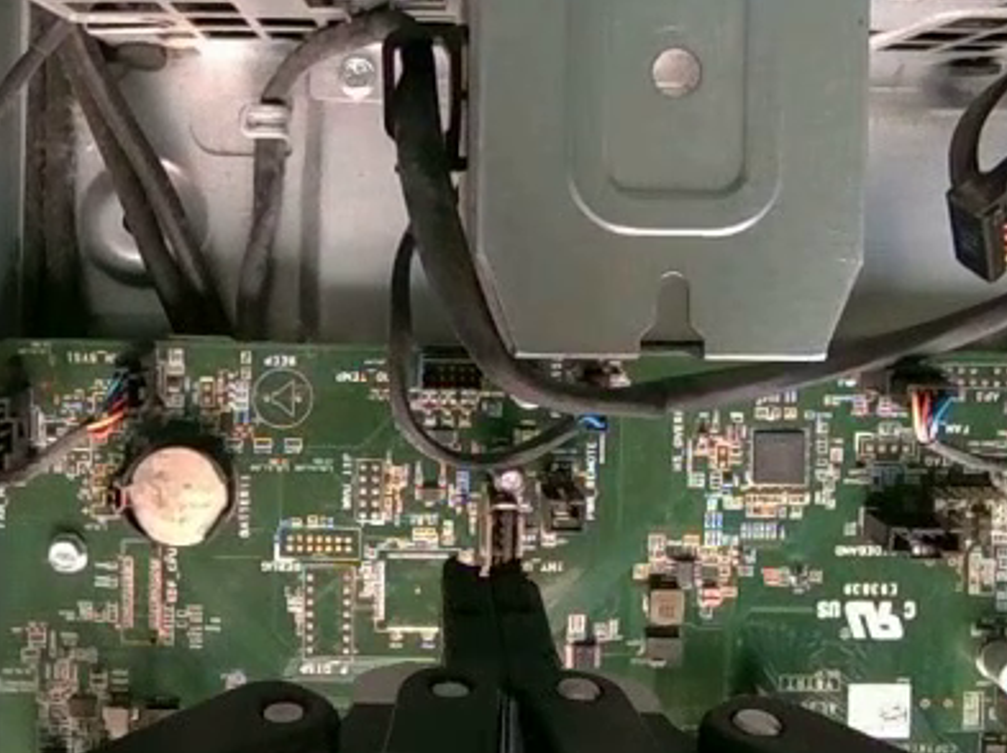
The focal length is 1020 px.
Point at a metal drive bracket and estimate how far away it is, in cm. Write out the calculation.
Position in the image: (667, 44)
Edge pixels: (474, 15), (864, 22)
Size in the image = √((864 − 474)² + (22 − 15)²) = 390 px
Real size ≈ 4.9 cm
Distance = focal length × real size / size in the image = 1020 × 4.9 / 390 = 12.8 cm
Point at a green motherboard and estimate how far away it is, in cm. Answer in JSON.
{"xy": [777, 544], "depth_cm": 21.2}
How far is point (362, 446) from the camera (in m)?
0.211
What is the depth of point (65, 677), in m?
0.212
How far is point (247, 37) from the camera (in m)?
0.210
